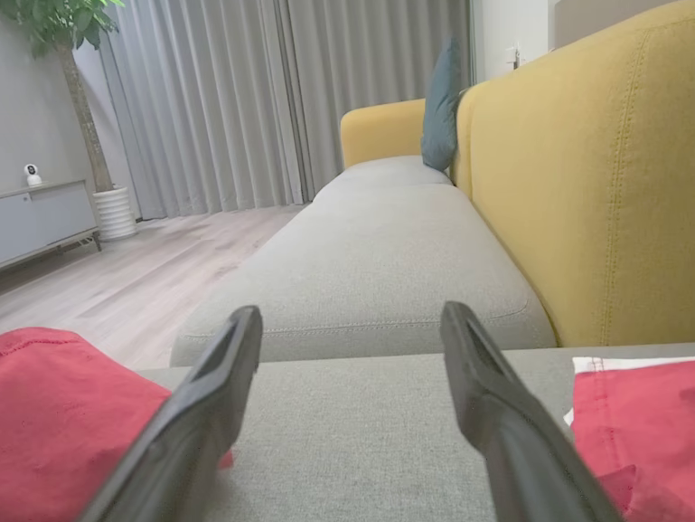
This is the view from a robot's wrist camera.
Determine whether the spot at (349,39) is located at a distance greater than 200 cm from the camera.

yes

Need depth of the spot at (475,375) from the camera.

The z-distance from the camera to the spot at (475,375) is 8.3 cm.

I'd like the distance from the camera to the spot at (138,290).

The distance between the camera and the spot at (138,290) comes out to 205.1 cm.

